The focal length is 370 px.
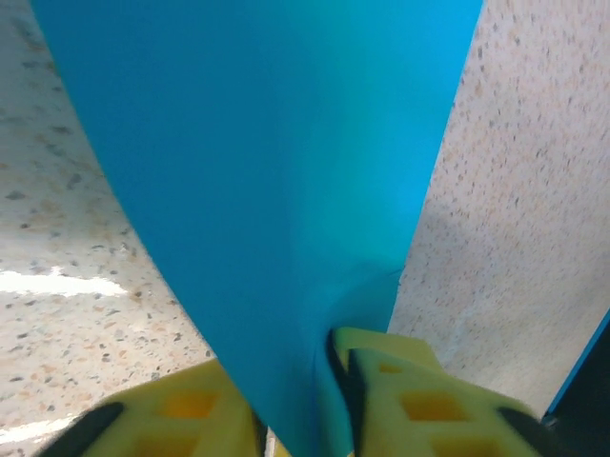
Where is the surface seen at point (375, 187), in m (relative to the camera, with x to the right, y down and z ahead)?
(0.027, -0.016, 0.144)

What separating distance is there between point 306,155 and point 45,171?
2.90 inches

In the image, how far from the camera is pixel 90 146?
0.327 feet

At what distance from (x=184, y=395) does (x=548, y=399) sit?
614 millimetres

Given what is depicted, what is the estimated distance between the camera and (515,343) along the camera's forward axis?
0.347 metres

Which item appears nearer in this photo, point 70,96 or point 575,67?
point 70,96

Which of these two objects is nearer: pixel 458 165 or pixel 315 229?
pixel 315 229

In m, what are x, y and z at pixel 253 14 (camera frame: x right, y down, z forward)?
(-0.014, -0.058, 0.100)

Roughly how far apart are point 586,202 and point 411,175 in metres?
0.244

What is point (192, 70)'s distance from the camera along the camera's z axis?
9.5cm

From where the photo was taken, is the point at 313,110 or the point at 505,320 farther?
the point at 505,320

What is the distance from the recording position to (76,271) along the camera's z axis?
0.110 metres

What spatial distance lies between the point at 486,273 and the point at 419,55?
0.574 feet

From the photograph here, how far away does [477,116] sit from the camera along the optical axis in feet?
0.604

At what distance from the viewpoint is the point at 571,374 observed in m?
0.541

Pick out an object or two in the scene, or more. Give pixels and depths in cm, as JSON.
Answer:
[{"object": "teal paper", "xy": [276, 171], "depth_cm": 11.8}]

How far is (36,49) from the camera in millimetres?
86

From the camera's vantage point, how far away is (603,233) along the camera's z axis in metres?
0.363
